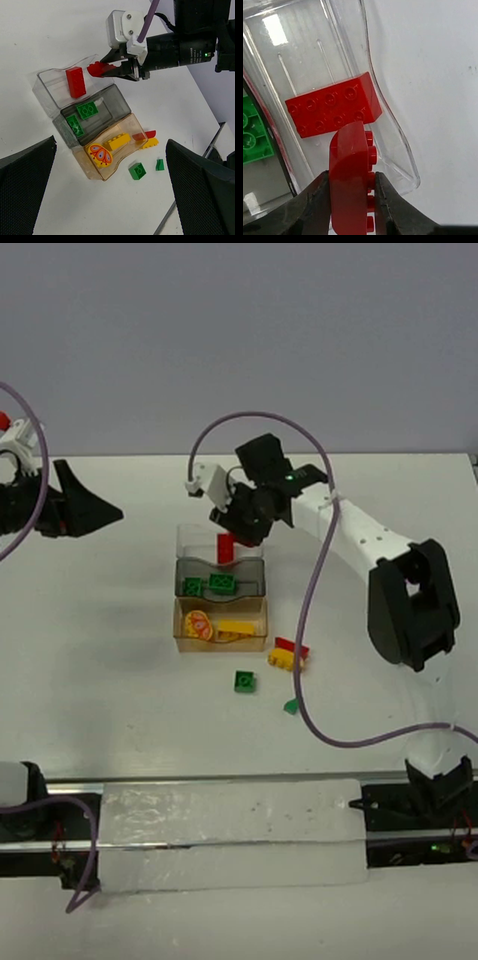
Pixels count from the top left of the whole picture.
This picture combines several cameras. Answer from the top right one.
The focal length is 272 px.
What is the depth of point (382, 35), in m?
0.224
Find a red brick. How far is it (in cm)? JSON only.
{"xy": [332, 106], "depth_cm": 18.7}
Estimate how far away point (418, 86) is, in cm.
24.2
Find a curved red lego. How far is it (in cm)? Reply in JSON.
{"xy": [349, 193], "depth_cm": 13.7}
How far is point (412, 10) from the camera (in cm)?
22.4
